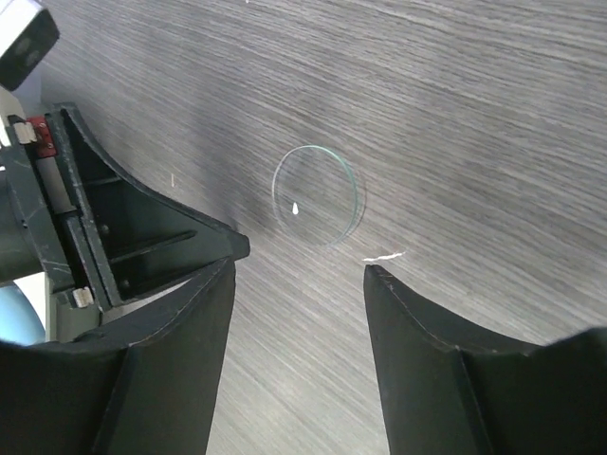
In this image, the depth of the surface at 372,103 is roughly 0.192 metres.
The actual distance between the surface at 372,103 and the surface at 239,21 is close to 0.108 metres.
With the surface at 561,268 set to zero depth, the surface at 314,430 sits at 0.103 metres.
